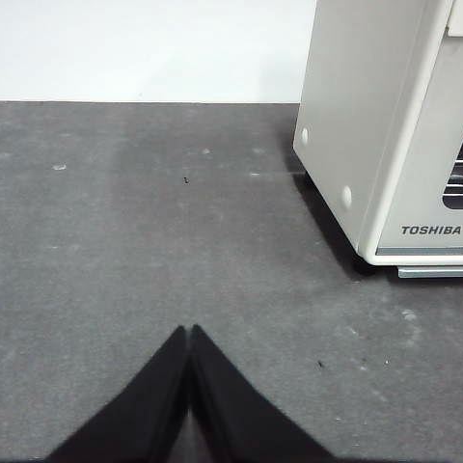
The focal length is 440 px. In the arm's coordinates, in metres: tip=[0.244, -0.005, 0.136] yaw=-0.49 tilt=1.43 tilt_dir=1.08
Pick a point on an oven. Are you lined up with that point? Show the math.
Oven: at (385, 134)
Where the gripper would land if it went straight down: below the image
Gap right in the image ≈ 0.120 m
Gap up in the image ≈ 0.175 m
Image right, in the arm's axes = (cos(yaw), sin(yaw)) = (cos(-0.49), sin(-0.49)) = (0.882, -0.471)
Image up, in the arm's axes = (-sin(yaw), cos(yaw)) = (0.471, 0.882)
Move = gap right · image right + gap up · image up = 0.120 · (0.882, -0.471) + 0.175 · (0.471, 0.882) = (0.188, 0.098) m
New position = tip + move = (0.244, -0.005) + (0.188, 0.098) = (0.432, 0.093) m
Length of the move = √(0.188² + 0.098²) = 0.212 m
Lined up (within 0.02 m)? 0.212 ≥ 0.02, so no
